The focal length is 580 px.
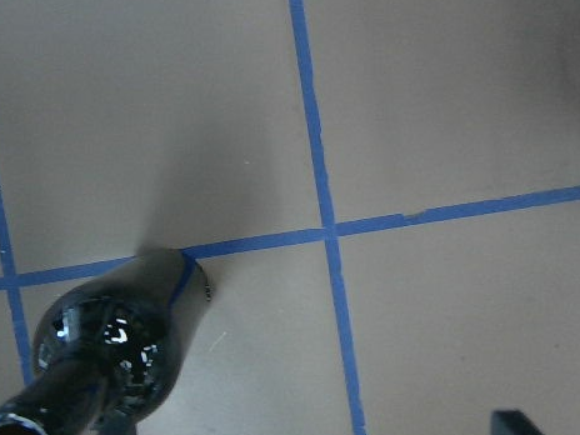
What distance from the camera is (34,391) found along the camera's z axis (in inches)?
8.00

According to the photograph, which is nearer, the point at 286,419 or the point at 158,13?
the point at 158,13

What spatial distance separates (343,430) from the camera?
43.9 centimetres

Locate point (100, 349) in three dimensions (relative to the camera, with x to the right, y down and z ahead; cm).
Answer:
(-8.3, 5.8, 25.0)

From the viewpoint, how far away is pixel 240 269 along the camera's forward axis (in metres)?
0.428

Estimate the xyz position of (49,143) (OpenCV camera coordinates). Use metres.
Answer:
(-0.177, -0.055, 0.419)

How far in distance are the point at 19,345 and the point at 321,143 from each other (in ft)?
0.900

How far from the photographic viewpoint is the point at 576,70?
415mm

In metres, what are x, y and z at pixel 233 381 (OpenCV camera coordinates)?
(-0.043, 0.124, 0.435)

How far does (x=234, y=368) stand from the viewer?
1.425 feet

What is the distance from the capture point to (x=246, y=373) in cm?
43.4

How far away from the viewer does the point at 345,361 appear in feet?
1.423

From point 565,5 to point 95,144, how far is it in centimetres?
35.1

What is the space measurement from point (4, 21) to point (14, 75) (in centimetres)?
3.9

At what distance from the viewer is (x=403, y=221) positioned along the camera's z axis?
1.393ft

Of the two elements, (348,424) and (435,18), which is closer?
(435,18)

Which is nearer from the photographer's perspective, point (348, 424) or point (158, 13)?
point (158, 13)

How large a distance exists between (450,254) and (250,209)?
150mm

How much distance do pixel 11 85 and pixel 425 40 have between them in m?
0.301

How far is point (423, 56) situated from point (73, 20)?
0.253 m

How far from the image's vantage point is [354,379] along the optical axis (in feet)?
1.427
